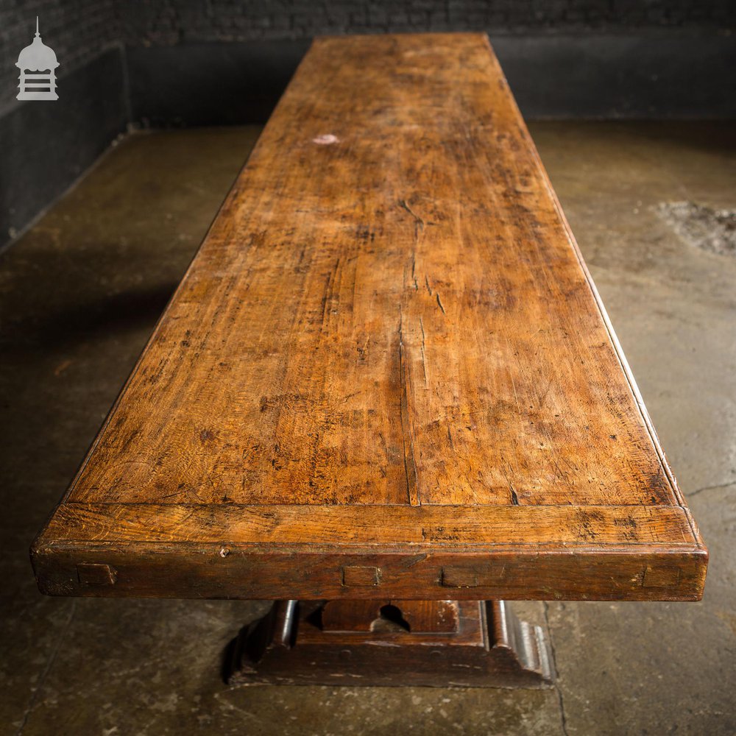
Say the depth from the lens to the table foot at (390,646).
Roughly 2.34 metres
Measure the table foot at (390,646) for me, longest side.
Roughly 0.60 metres
